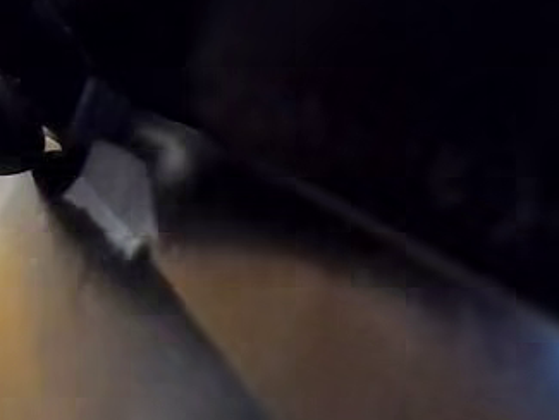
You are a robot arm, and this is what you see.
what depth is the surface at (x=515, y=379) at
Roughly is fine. That's 9 cm.
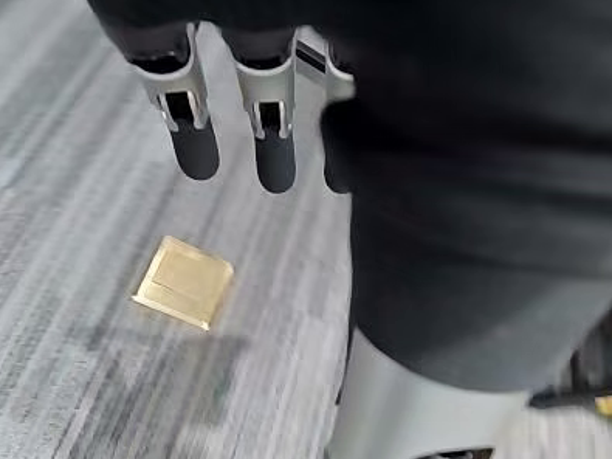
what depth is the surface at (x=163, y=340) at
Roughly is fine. That's 67 cm.
